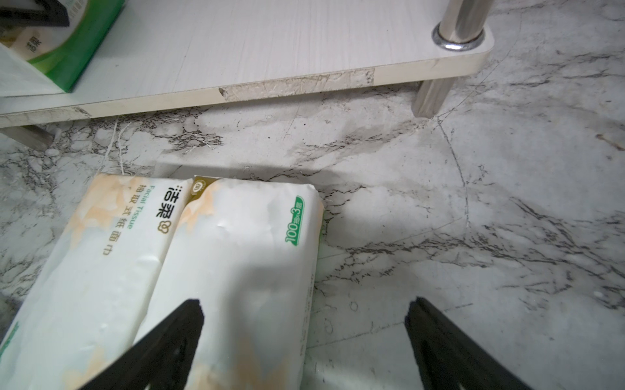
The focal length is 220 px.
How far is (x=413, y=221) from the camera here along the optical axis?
17.0 centimetres

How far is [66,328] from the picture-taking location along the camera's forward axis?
12.5 cm

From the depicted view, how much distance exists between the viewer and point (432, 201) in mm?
173

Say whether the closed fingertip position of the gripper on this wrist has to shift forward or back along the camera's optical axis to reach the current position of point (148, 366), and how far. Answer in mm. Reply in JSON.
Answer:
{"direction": "back", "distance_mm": 29}

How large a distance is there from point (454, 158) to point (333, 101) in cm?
12.3

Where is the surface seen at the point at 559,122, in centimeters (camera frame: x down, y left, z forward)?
(-5.1, -20.9, 17.9)

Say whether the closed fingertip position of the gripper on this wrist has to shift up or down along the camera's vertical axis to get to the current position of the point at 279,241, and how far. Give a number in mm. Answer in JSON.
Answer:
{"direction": "up", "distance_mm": 23}

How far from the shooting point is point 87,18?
0.20 meters

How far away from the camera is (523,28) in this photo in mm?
223

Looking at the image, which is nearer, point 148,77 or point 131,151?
point 148,77

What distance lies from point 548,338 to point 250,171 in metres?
0.24

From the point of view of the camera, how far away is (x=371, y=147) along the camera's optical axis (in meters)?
0.20

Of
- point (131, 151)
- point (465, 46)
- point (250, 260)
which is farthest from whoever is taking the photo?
point (131, 151)

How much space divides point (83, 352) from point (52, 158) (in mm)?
284

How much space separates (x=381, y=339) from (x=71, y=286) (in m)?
0.20

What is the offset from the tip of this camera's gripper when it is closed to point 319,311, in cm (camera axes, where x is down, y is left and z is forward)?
(3.2, -1.0, 6.2)

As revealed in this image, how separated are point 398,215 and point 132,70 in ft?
0.84

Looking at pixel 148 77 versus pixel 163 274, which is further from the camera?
pixel 148 77

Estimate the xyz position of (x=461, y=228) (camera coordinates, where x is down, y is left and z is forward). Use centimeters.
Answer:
(2.7, -11.7, 16.2)

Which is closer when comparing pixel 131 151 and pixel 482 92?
pixel 482 92

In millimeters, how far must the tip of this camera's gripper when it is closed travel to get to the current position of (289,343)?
24

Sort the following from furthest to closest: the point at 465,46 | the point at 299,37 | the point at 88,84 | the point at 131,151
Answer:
1. the point at 131,151
2. the point at 88,84
3. the point at 299,37
4. the point at 465,46

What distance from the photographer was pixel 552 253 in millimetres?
146

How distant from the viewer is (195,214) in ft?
0.46

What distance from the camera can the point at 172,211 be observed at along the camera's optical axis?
148 millimetres

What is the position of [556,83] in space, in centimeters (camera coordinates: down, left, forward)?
(-8.6, -22.3, 19.2)

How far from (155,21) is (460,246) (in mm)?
337
